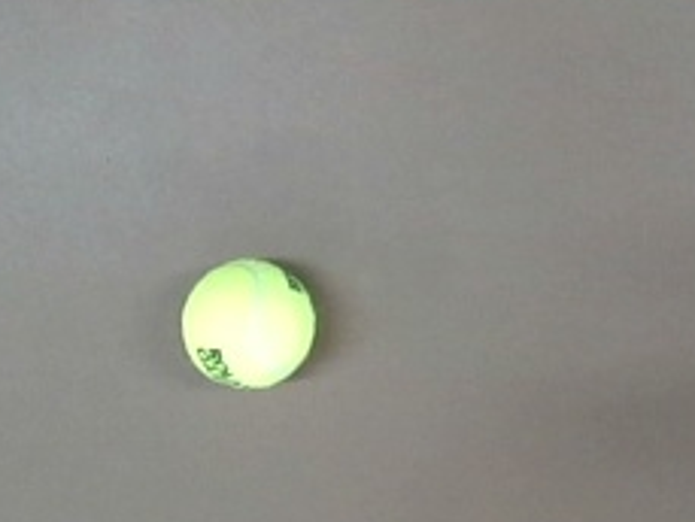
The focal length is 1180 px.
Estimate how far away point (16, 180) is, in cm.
64.4
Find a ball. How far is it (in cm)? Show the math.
Pixel: (250, 314)
Opposite edges: (183, 323), (314, 323)
Apparent size = 314 - 183 = 131 px
Actual size: about 6.7 cm
Depth = focal length * actual size / apparent size = 1180 * 6.7 / 131 = 60.4 cm
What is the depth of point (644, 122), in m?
0.641
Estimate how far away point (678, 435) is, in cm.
65.6
